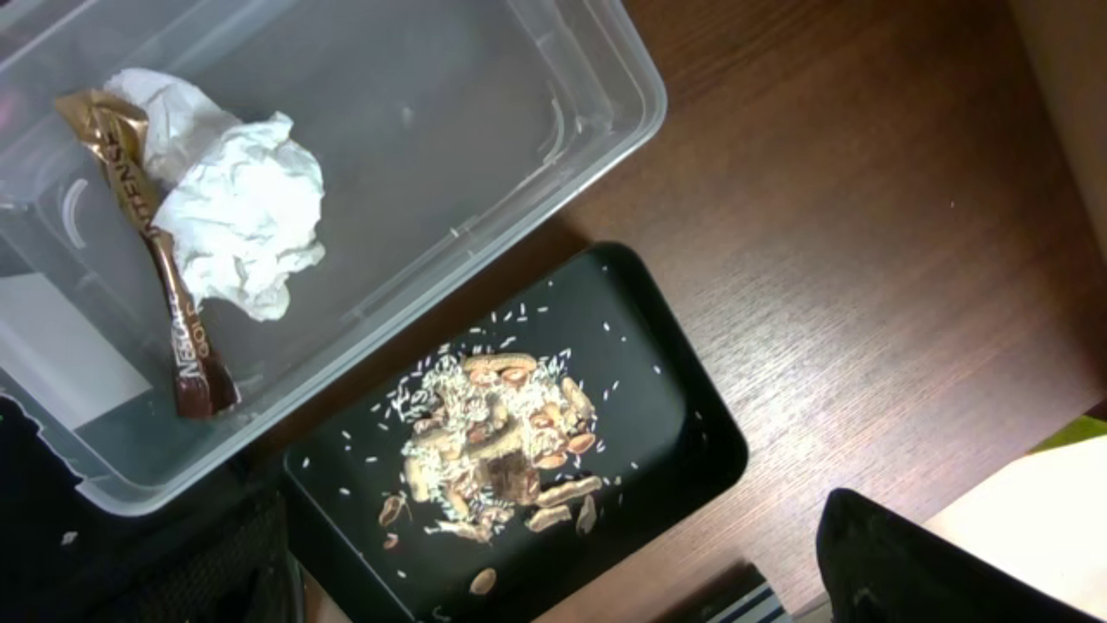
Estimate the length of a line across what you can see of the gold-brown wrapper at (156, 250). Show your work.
Physical size ≈ 17.1 cm
Endpoints: (92, 90), (220, 409)
Size in pixels = √((220 - 92)² + (409 - 90)²) = 344 px
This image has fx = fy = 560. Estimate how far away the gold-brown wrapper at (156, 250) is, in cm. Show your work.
Distance = focal length × physical size / size in pixels = 560 × 17.1 / 344 = 27.8 cm
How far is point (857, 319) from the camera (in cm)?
41.2
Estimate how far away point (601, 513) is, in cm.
39.7
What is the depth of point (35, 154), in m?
0.306
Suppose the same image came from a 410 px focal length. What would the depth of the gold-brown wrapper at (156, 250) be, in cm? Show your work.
Distance = focal length × physical size / size in pixels = 410 × 17.1 / 344 = 20.4 cm
